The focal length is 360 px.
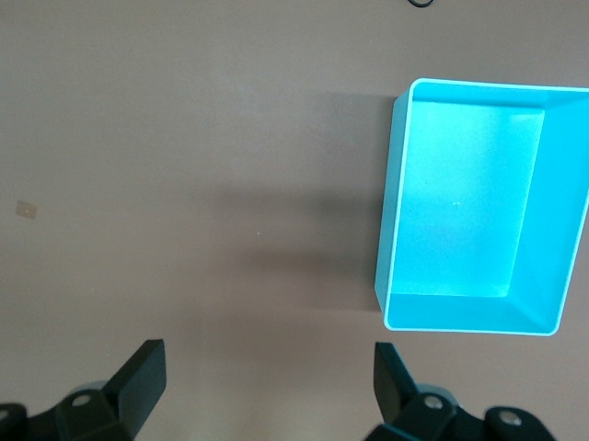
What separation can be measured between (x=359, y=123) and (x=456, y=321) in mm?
312

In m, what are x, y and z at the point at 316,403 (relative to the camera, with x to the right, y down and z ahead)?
(0.033, 0.317, 0.615)

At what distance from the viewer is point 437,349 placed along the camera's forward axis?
595 millimetres

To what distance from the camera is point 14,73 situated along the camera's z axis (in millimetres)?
496

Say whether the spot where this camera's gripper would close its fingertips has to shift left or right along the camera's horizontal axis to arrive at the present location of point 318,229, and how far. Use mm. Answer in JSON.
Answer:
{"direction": "right", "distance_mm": 45}

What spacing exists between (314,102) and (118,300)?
1.433ft

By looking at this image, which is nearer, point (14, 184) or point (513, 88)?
point (513, 88)

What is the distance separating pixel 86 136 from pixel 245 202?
0.816ft

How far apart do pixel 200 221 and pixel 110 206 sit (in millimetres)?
137

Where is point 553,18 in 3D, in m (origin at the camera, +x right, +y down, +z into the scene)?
(0.355, -0.281, 0.489)

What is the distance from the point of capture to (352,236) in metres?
0.552

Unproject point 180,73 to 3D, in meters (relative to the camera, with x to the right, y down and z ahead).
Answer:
(-0.163, -0.209, 0.499)

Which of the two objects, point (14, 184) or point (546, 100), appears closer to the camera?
point (546, 100)

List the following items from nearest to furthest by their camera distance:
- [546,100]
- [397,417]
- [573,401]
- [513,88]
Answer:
[397,417] → [513,88] → [546,100] → [573,401]

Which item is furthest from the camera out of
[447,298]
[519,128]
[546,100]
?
[447,298]

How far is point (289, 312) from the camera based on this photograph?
22.75 inches

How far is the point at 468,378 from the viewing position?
60.7 centimetres

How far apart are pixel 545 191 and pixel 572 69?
0.584 feet

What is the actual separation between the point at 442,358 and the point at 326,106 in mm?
456

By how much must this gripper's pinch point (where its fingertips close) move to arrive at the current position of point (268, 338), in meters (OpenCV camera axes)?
(-0.036, 0.133, 0.424)

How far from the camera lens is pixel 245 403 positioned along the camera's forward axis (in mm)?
614

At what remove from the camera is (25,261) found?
55.5 cm

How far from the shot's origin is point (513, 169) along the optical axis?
531 millimetres

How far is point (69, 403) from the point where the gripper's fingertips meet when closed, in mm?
83

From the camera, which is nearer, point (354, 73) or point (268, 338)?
point (354, 73)

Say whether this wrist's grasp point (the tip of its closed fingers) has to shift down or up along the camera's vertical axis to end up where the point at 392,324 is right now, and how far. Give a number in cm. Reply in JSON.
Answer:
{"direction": "down", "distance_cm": 7.9}

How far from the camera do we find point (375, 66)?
49.9 cm
